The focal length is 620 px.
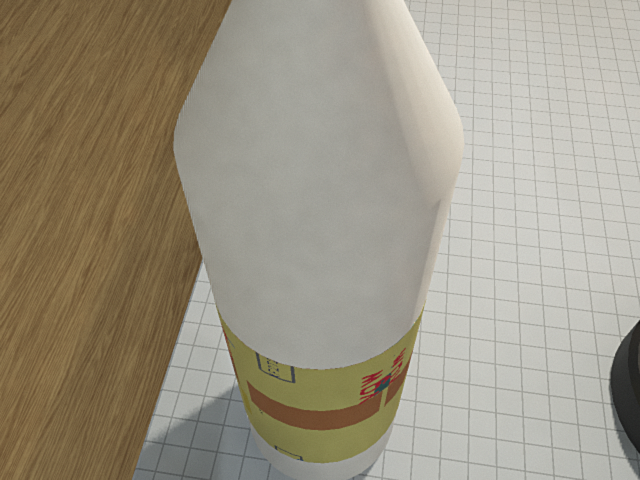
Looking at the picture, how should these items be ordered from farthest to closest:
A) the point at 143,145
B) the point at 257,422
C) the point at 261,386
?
the point at 143,145 > the point at 257,422 > the point at 261,386

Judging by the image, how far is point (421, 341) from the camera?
40.4 cm

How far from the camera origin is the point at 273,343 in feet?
0.712

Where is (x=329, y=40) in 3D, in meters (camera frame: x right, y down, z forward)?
(0.002, -0.045, 0.141)

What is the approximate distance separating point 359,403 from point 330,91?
6.13 inches

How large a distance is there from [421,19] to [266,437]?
0.447 meters

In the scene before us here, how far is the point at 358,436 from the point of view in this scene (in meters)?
0.298

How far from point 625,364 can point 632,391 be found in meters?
0.018

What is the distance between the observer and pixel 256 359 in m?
0.237

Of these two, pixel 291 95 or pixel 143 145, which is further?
pixel 143 145

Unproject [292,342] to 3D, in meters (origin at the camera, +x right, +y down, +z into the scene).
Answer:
(-0.009, 0.035, 0.212)

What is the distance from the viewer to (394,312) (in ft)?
0.686

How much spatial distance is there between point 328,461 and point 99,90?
5.013 ft

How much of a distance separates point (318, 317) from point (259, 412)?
0.376 ft

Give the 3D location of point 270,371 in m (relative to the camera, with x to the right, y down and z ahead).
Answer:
(-0.019, 0.050, 0.239)

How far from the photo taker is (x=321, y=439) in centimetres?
29.0

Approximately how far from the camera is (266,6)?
0.465ft

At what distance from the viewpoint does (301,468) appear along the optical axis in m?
0.333

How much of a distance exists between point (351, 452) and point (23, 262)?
1.193m

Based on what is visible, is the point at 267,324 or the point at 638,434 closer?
the point at 267,324

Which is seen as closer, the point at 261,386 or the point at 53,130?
the point at 261,386

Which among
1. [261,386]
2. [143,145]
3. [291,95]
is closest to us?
[291,95]

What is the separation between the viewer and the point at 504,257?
44.3cm
